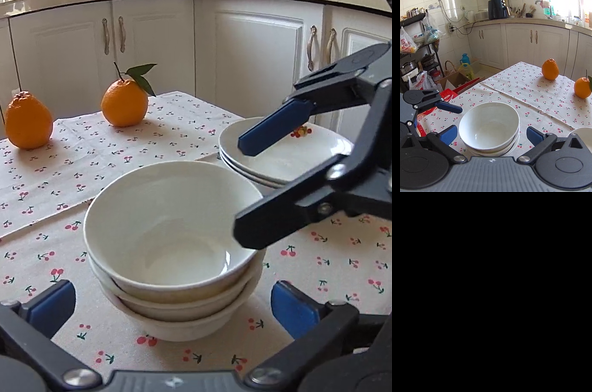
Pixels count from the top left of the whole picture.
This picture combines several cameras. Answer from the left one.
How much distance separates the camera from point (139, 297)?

The depth is 15.3 centimetres.

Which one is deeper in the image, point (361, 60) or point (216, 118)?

My answer is point (216, 118).

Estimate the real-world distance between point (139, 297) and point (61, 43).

Somewhere around 109.5 centimetres.

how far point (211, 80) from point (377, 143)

About 130.2 centimetres, straight-line.

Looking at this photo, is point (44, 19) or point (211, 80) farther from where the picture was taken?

Probably point (211, 80).

